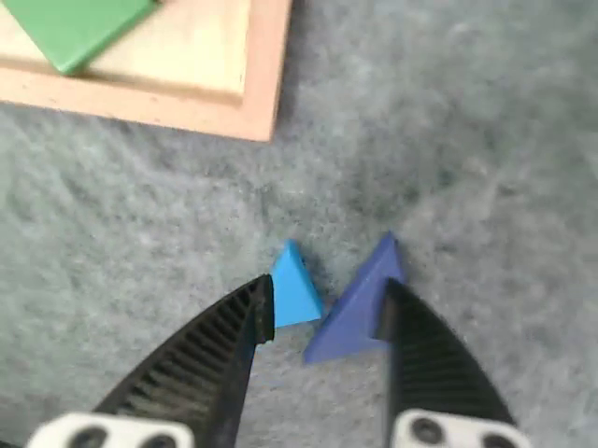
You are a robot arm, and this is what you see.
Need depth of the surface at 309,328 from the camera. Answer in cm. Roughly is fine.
18 cm or so.
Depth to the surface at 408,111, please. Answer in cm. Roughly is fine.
14 cm from the camera.
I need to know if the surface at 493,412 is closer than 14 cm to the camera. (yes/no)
yes
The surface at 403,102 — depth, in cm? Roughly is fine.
Maybe 14 cm.
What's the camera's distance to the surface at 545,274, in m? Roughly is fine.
The surface at 545,274 sits about 0.16 m away.
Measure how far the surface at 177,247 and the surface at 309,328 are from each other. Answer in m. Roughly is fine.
They're about 0.06 m apart.
